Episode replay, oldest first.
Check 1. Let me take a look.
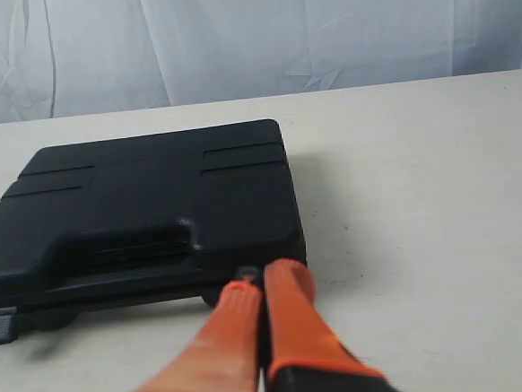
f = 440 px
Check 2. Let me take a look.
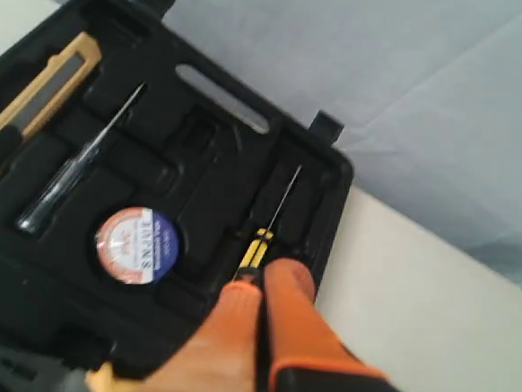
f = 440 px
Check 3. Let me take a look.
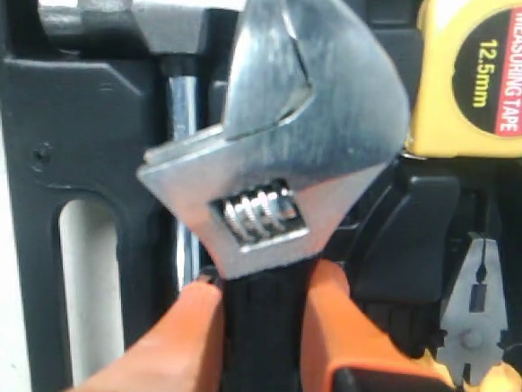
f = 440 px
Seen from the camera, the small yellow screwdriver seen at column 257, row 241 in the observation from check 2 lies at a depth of 35.2 cm.
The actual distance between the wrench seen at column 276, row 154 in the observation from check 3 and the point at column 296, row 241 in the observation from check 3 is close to 2.4 cm.
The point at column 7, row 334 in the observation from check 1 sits 33.0 cm from the camera.
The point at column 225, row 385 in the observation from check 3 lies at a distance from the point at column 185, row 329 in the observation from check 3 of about 4.0 cm.
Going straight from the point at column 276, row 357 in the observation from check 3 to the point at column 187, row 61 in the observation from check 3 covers 7.7 cm.
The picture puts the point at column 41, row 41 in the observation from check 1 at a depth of 76.6 cm.
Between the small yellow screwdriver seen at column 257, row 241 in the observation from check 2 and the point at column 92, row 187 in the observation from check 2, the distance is 12.9 cm.
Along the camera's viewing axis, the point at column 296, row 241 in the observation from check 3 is 10.1 cm out.
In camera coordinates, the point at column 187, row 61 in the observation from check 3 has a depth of 10.8 cm.
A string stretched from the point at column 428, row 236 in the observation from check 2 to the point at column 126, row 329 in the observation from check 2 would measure 33.5 cm.
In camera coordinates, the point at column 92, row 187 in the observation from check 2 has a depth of 29.7 cm.
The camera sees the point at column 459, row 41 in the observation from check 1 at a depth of 70.8 cm.
